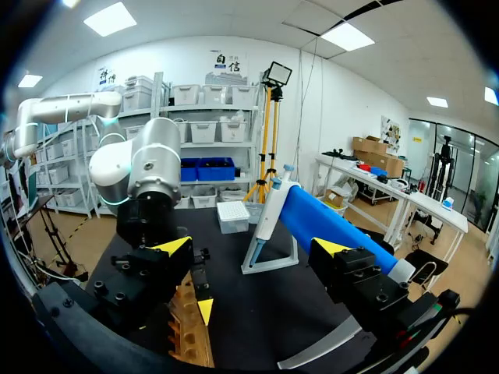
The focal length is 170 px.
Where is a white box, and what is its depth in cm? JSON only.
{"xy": [201, 128], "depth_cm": 156.5}
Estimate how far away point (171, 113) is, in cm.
183.5
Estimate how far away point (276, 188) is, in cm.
27.4
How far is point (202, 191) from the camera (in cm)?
214.9
